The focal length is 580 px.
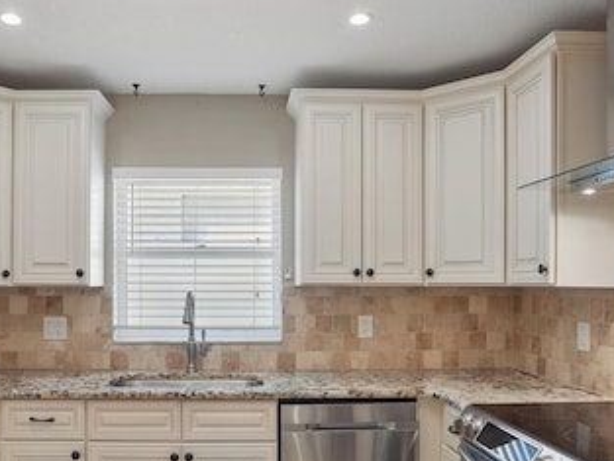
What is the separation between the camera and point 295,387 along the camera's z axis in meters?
2.64

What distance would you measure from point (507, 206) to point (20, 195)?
7.72 feet

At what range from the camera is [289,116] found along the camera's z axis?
3361mm

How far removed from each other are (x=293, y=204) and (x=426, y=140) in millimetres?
795

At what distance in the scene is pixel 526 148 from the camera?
2.68 m

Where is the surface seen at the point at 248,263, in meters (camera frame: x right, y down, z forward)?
(-0.34, 0.20, 3.30)

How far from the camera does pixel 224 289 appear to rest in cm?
326

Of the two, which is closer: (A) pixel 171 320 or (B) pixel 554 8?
(B) pixel 554 8

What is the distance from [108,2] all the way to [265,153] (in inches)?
50.7

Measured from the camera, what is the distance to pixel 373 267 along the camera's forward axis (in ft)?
9.77

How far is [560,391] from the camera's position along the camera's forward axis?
2.60 m

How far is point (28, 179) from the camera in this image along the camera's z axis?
2.83 meters

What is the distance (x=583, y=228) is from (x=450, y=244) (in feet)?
2.11

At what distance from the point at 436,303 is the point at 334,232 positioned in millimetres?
766

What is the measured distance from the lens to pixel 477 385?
271cm

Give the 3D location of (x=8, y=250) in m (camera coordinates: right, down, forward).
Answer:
(-1.48, 0.10, 2.76)

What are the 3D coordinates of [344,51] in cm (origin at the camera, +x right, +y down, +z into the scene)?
(16, -80, 278)

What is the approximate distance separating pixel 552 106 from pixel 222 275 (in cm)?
182

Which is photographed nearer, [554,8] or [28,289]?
[554,8]

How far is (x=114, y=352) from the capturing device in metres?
3.08

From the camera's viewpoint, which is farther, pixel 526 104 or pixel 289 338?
pixel 289 338
